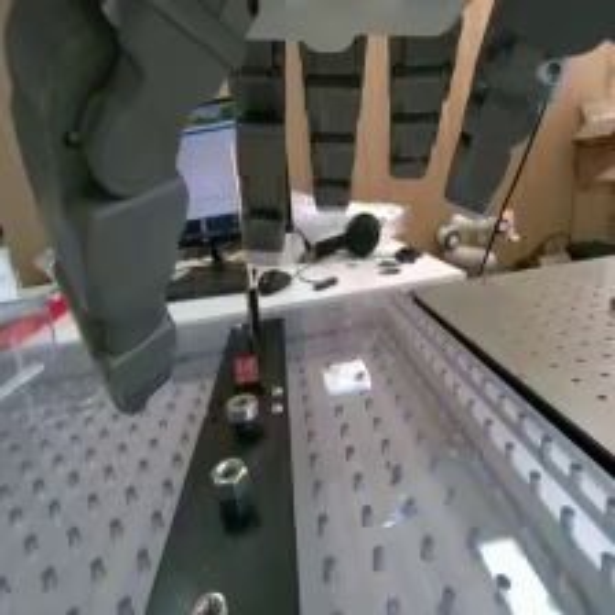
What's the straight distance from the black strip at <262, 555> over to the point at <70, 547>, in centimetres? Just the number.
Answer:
12.0
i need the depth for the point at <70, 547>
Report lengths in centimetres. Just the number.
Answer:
21.5
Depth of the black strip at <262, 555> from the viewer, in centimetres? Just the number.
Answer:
18.4
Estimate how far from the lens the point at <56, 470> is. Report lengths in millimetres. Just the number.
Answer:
280
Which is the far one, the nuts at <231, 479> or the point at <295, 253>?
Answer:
point at <295, 253>
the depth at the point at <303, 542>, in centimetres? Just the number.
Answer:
19.9
